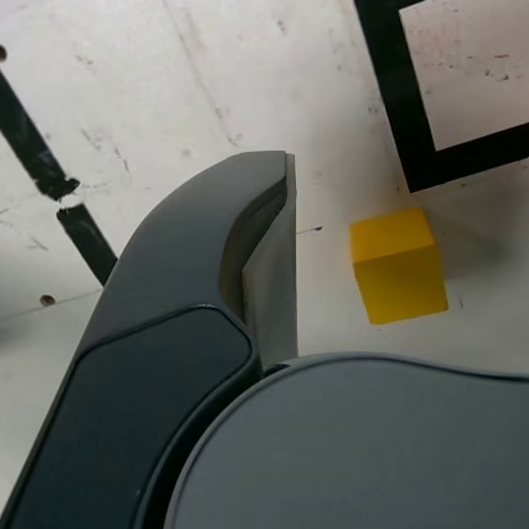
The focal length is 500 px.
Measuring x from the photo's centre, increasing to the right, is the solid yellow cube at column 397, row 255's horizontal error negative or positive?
positive
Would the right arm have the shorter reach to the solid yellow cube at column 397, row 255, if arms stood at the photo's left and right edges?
yes
